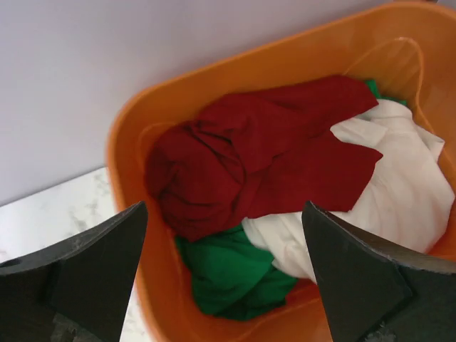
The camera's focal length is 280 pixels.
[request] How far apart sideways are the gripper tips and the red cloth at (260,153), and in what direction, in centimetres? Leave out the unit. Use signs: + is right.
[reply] 4.1
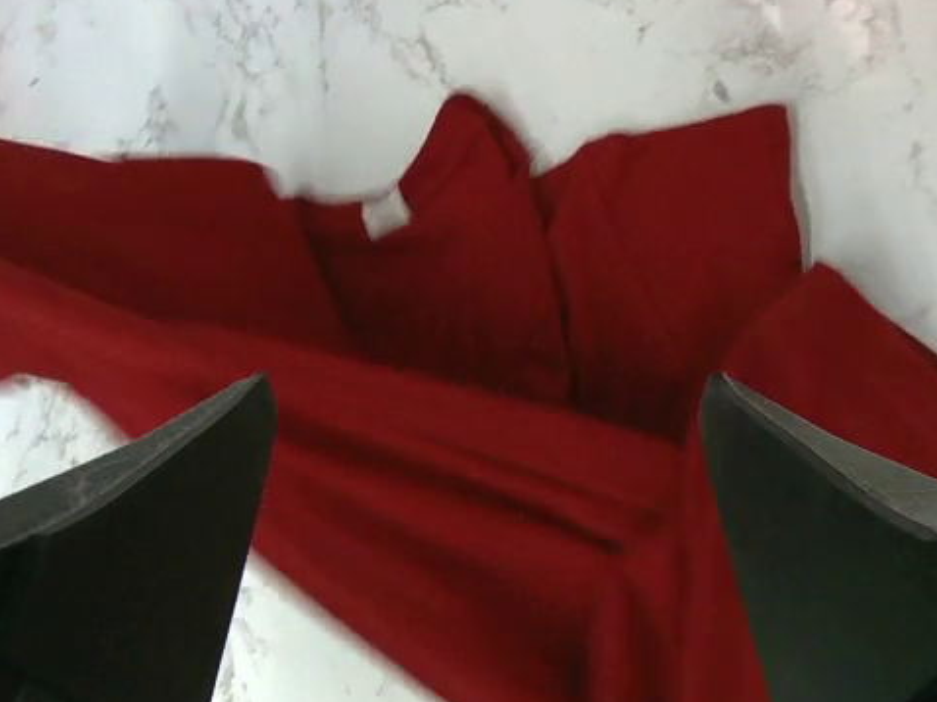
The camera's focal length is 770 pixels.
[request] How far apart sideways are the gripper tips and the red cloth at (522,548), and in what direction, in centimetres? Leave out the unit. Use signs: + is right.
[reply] 1.5
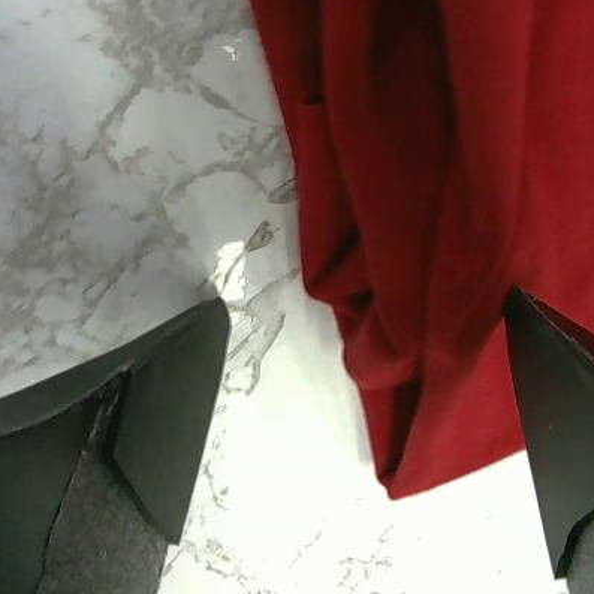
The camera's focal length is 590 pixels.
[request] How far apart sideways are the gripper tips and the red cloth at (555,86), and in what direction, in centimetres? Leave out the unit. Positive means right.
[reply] 4.9
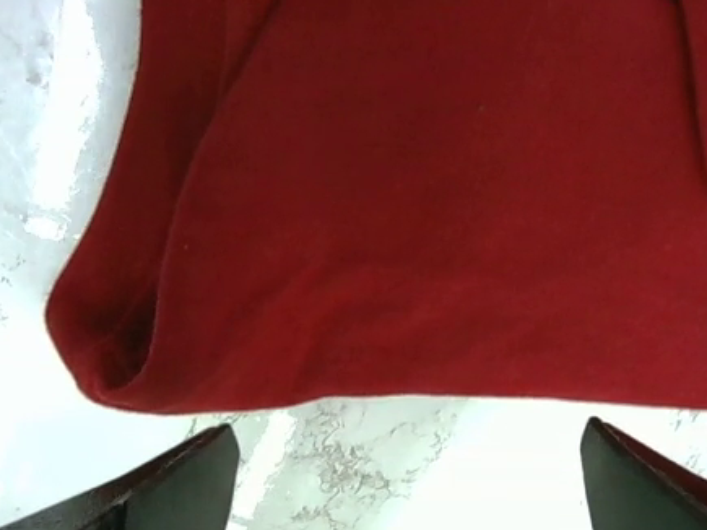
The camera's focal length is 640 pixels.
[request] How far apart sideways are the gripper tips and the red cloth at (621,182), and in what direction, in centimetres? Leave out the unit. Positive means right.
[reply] 6.3
